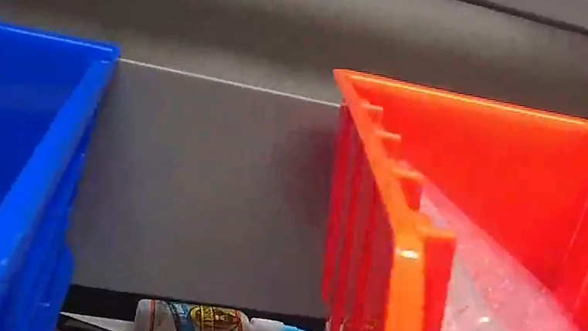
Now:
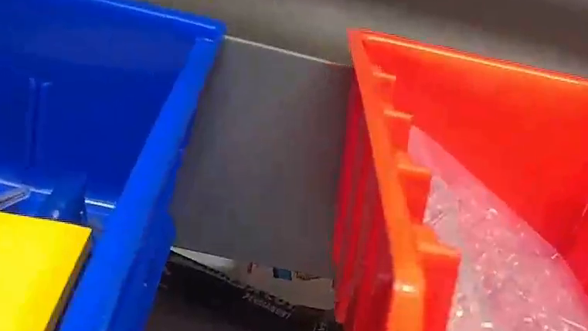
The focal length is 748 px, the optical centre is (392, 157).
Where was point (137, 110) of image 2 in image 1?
[35, 136]
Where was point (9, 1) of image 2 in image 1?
out of view
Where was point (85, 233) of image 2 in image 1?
out of view
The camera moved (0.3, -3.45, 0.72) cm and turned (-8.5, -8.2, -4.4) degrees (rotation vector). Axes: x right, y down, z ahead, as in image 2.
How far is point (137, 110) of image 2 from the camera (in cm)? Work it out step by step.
Match in image 1: (35, 136)
Lens distortion: too large to triangulate
Depth by eye ≈ 23.3 cm
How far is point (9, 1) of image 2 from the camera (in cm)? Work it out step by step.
Match in image 1: out of view, so can't triangulate
Depth by eye ≈ 21.6 cm
